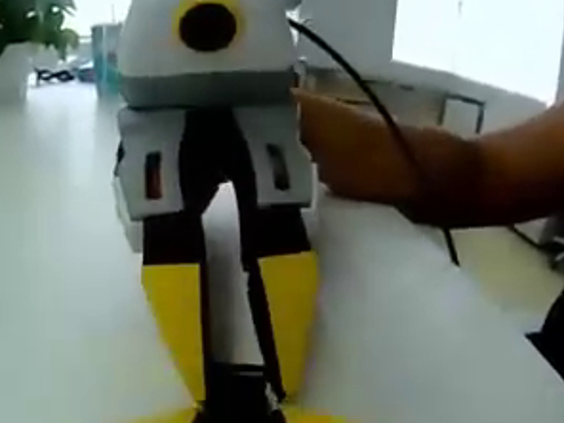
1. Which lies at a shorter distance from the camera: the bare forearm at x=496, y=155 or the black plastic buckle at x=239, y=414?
I'd say the black plastic buckle.
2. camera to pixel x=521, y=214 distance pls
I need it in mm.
Maybe 346mm.
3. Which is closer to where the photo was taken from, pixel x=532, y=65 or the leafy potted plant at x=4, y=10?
The leafy potted plant at x=4, y=10.
